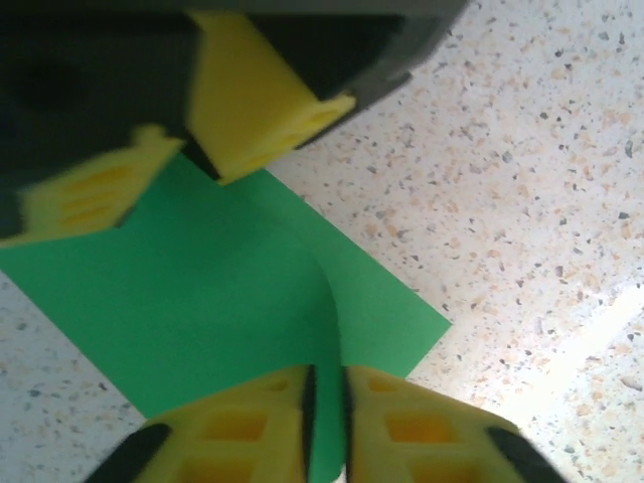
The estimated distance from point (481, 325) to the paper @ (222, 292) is 89 mm.
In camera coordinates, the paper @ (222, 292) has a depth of 139 mm.
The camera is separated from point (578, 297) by 124 mm.
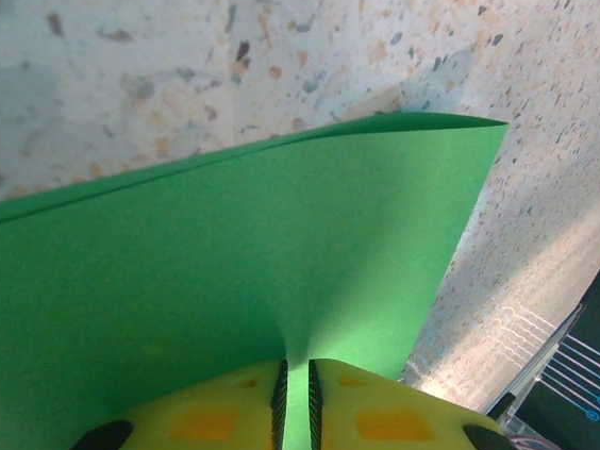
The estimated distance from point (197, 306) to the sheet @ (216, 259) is 9 mm.
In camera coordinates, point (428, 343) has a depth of 165 mm.
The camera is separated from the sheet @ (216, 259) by 61 mm.
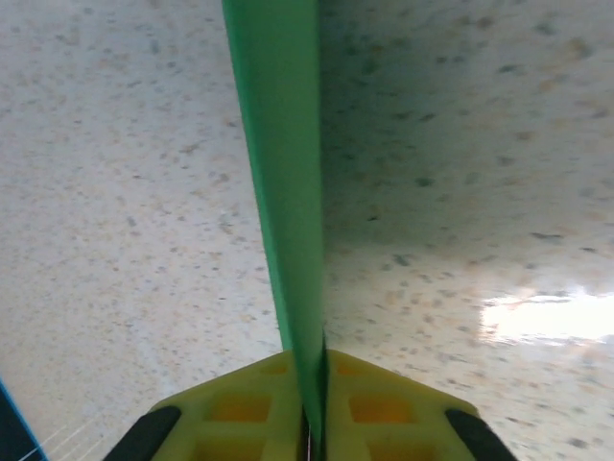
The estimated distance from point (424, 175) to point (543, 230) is 33 mm.
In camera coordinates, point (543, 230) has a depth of 95 mm.
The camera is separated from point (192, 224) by 163 mm.
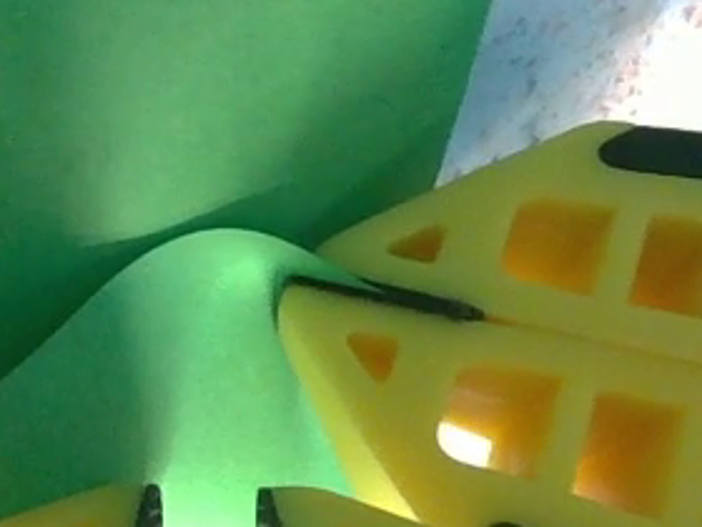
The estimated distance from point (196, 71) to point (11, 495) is 46 mm.
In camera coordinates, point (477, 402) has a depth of 106 mm.
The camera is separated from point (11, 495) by 97 mm.
